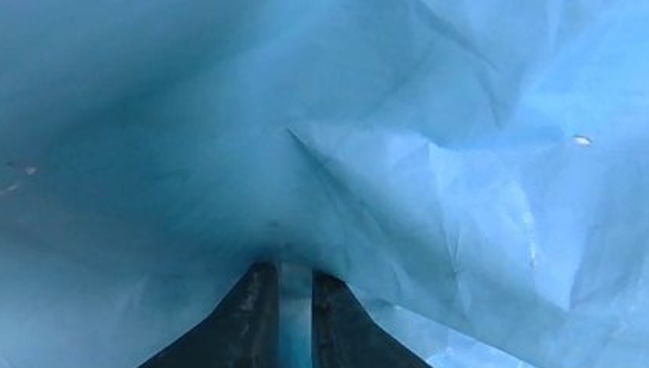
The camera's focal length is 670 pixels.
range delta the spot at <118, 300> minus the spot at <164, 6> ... 0.022 m
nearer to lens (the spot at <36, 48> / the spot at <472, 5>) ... the spot at <36, 48>
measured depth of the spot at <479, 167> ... 0.156 m
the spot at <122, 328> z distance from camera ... 0.145 m
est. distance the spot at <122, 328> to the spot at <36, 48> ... 0.063 m
